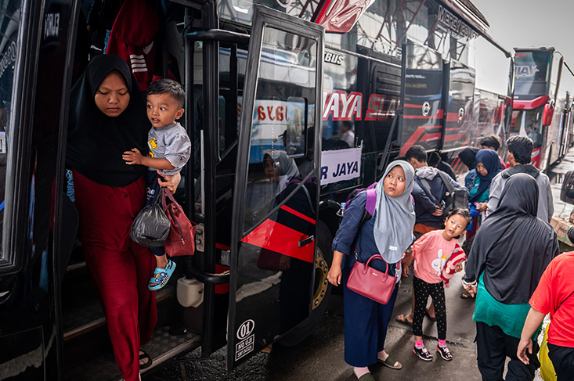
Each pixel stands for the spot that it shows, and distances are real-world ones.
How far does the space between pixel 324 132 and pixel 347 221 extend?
3.42ft

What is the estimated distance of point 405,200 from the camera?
10.5ft

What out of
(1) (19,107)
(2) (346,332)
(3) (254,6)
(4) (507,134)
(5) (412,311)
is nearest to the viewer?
(1) (19,107)

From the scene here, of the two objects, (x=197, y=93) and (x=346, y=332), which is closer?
(x=197, y=93)

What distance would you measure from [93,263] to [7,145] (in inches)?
37.7

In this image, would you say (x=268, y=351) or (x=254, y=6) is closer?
(x=254, y=6)

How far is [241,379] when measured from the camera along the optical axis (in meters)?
3.47

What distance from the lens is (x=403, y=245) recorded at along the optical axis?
3178 millimetres

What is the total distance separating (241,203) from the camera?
254cm

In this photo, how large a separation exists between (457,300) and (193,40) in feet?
12.8

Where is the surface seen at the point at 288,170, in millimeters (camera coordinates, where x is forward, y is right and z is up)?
(3115, 12, 137)

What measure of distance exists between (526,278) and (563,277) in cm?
46

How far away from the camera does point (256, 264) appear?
289 centimetres

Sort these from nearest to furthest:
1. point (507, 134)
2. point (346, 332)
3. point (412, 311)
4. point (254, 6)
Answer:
point (254, 6), point (346, 332), point (412, 311), point (507, 134)

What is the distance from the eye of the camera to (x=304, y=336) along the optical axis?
12.3ft

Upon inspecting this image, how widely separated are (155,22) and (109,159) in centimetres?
95

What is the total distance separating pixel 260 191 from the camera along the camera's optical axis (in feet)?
9.41

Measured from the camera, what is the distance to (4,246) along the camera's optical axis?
1818 millimetres

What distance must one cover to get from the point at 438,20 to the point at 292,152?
381cm

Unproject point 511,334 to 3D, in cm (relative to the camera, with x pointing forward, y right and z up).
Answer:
(272, 135, -87)

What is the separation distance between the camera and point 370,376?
3.34m

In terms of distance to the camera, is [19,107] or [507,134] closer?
[19,107]

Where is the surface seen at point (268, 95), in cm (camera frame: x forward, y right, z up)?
(281, -11, 57)
